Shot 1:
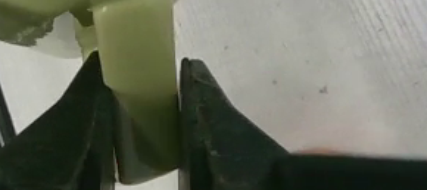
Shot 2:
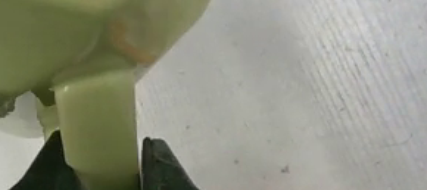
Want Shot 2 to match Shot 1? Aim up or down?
down
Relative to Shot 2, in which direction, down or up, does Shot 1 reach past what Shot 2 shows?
down
